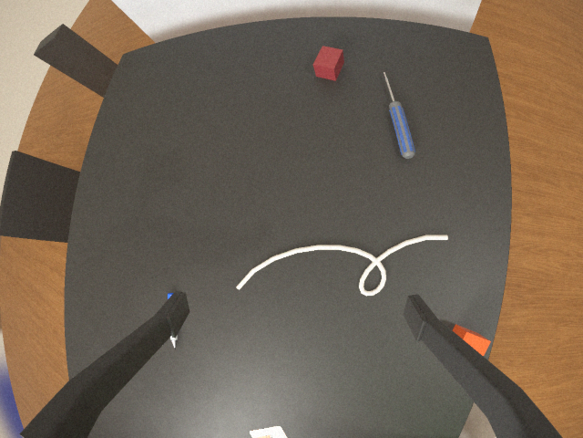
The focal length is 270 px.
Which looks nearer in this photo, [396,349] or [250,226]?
[396,349]

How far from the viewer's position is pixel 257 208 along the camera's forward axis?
35.4cm

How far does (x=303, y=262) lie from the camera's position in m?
0.33

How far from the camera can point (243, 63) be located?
39.4 centimetres

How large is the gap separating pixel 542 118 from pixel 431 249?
1620mm

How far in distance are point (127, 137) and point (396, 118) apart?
46.5 centimetres

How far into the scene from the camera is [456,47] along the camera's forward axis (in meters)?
0.31

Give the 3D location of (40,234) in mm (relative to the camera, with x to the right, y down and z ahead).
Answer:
(-1617, 97, 1213)

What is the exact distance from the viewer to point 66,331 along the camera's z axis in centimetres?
43.2

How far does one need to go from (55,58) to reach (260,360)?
2175 millimetres

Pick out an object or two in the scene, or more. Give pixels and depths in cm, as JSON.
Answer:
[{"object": "block", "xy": [329, 63], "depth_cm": 32.7}, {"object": "screwdriver", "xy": [401, 126], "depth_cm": 30.6}]

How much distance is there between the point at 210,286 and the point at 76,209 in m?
0.39

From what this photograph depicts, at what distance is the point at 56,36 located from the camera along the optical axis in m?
0.92

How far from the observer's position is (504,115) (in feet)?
0.94

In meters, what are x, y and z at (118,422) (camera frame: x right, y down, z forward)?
(-0.362, 0.425, 0.373)

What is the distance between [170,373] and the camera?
1.166ft

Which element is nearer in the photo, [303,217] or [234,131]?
[303,217]

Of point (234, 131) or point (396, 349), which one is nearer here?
point (396, 349)
